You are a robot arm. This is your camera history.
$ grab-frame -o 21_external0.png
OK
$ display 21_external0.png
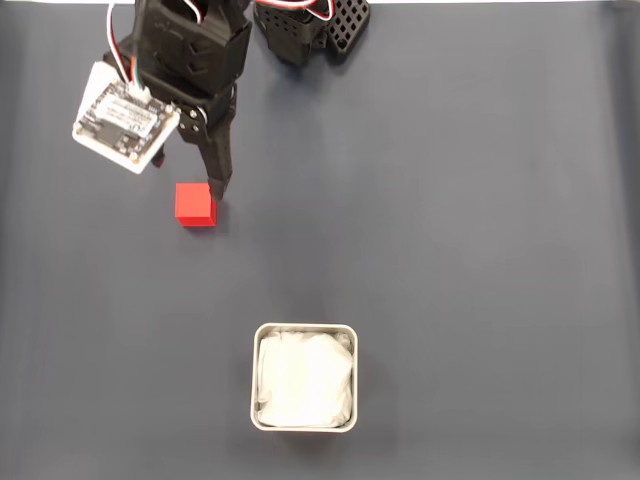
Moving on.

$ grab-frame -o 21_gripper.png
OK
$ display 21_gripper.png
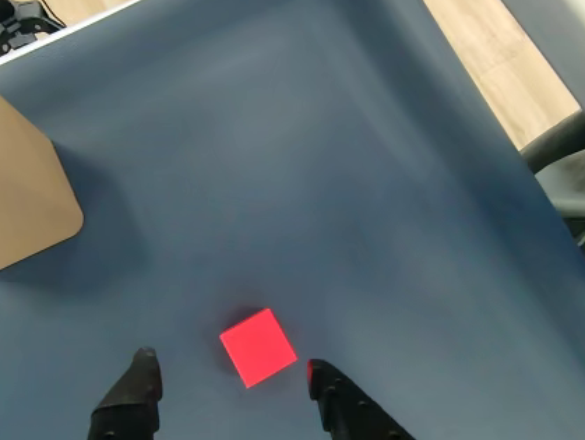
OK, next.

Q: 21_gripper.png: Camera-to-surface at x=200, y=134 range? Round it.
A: 0.20 m
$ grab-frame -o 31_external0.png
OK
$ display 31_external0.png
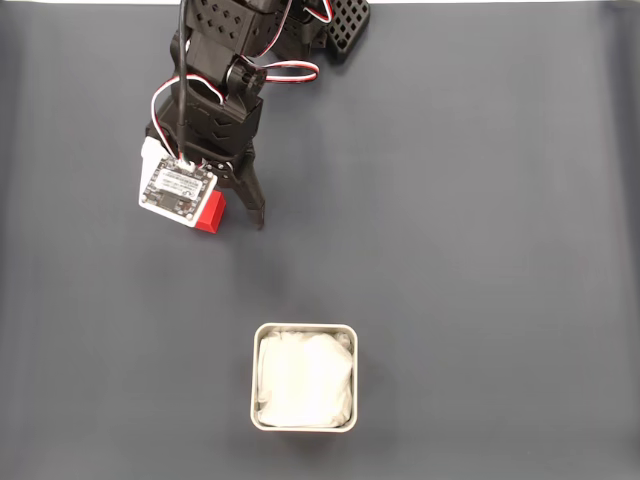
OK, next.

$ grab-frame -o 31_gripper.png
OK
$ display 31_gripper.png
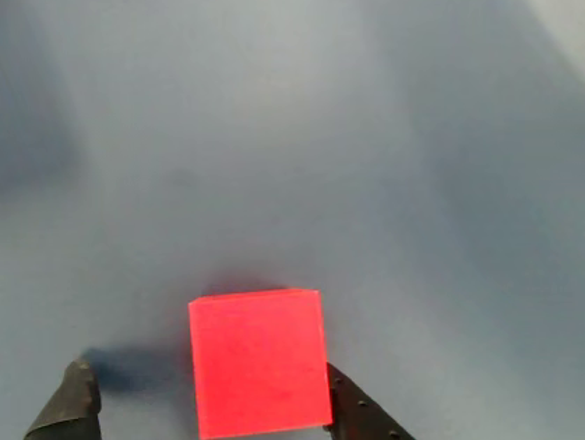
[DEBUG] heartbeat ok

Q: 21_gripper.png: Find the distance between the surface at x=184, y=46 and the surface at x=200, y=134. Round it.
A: 0.06 m
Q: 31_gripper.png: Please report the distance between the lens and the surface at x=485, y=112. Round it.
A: 0.18 m
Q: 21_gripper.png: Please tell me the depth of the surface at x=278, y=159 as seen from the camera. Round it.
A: 0.20 m
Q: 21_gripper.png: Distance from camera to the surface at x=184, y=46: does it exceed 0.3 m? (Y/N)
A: N
